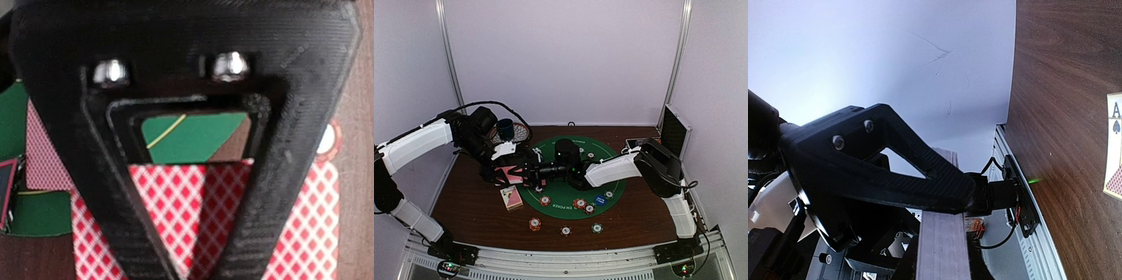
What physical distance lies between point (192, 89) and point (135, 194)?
0.075 feet

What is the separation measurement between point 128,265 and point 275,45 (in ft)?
0.167

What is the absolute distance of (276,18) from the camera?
0.052 m

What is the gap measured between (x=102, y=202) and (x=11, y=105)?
24.4 cm

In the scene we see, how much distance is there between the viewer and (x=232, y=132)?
0.259m

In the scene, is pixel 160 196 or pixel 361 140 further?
pixel 361 140

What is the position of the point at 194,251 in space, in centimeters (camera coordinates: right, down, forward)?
(0.2, 2.5, 7.2)

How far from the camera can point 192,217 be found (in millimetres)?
73

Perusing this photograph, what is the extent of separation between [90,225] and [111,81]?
35mm

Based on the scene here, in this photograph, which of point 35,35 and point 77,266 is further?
point 77,266

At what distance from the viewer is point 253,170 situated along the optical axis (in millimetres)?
63

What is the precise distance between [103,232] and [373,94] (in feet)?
0.892

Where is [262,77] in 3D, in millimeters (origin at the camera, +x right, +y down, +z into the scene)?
(13, -11, 57)

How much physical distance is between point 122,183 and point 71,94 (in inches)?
0.73

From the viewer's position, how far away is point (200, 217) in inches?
2.86

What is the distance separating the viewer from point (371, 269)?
25.1cm

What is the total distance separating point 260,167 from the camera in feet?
0.202

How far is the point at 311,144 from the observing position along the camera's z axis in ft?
0.193

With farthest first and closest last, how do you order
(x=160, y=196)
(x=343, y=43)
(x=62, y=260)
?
1. (x=62, y=260)
2. (x=160, y=196)
3. (x=343, y=43)

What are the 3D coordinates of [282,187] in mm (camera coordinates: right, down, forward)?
(18, 9, 61)

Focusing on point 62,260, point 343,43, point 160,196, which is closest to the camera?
point 343,43

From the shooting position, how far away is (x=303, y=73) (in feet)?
0.181

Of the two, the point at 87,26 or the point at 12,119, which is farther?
the point at 12,119
